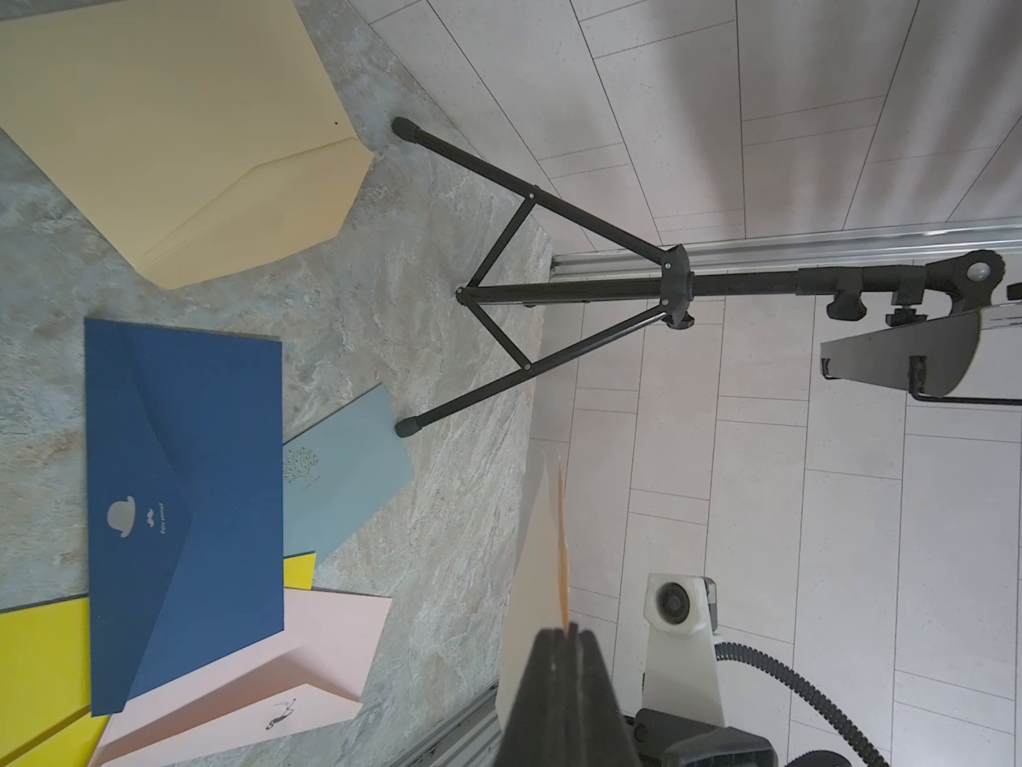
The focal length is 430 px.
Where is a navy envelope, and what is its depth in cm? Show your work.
Pixel: (181, 390)
Edges: (183, 330), (187, 672)
Span in pixels = √((187 - 183)² + (672 - 330)²) = 342 px
True span ≈ 22.2 cm
Distance from the camera = focal length · true span / span in pixels = 430 · 22.2 / 342 = 27.9 cm
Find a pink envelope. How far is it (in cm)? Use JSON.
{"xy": [287, 685], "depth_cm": 35.9}
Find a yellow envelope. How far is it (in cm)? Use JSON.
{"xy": [172, 107], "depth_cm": 27.3}
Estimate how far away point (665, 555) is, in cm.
69.0
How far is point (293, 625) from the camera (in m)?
0.37
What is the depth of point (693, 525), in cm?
67.9
